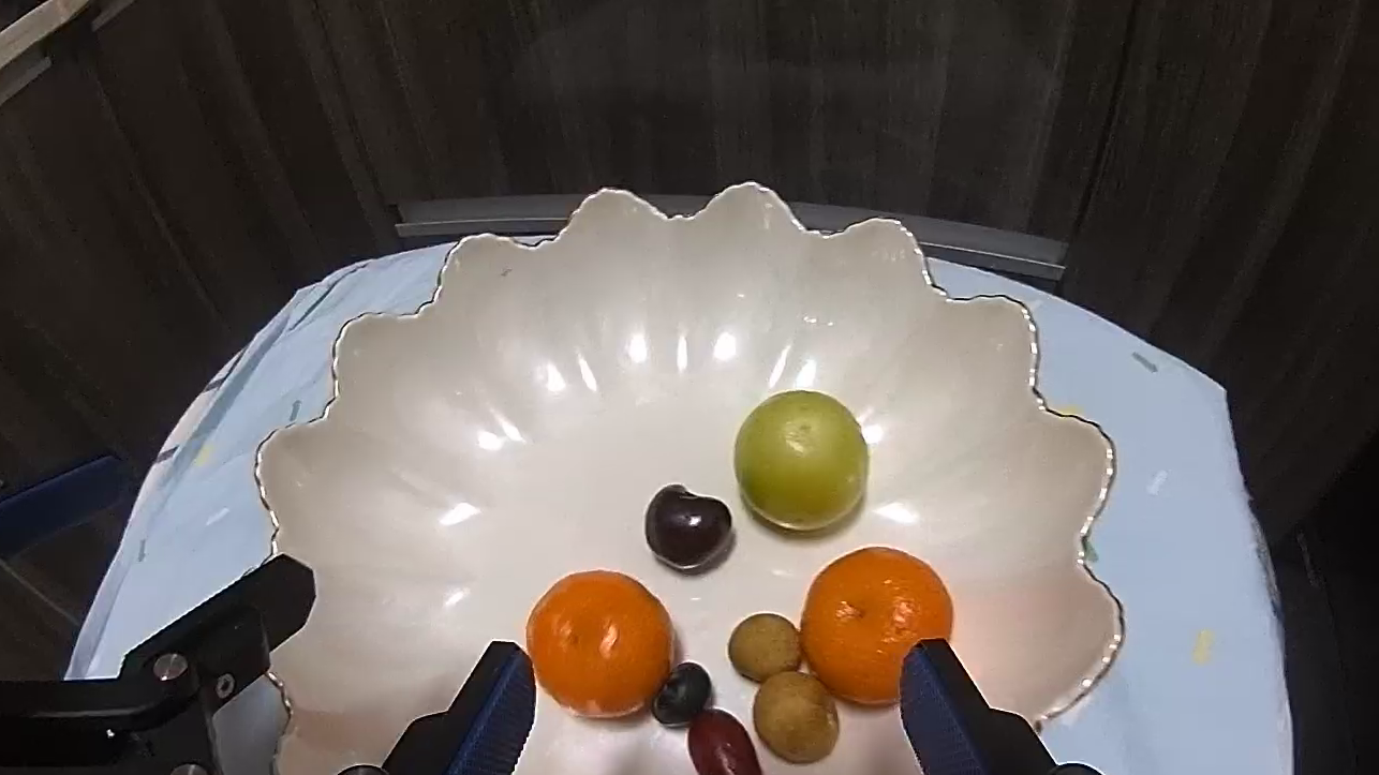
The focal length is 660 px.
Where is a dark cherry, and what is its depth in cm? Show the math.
Pixel: (685, 528)
Edge pixels: (645, 514), (729, 547)
Apparent span = sqrt((729 - 645)^2 + (547 - 514)^2) = 90 px
True span ≈ 3.1 cm
Distance = focal length * true span / apparent span = 660 * 3.1 / 90 = 22.7 cm
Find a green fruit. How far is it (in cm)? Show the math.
Pixel: (799, 441)
Edge pixels: (801, 390), (801, 530)
Apparent span = 530 - 390 = 140 px
True span ≈ 4.8 cm
Distance = focal length * true span / apparent span = 660 * 4.8 / 140 = 22.6 cm
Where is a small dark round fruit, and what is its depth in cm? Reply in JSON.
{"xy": [685, 692], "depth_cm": 19.2}
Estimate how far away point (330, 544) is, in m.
0.209
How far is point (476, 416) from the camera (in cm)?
26.7
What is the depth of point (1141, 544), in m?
0.228
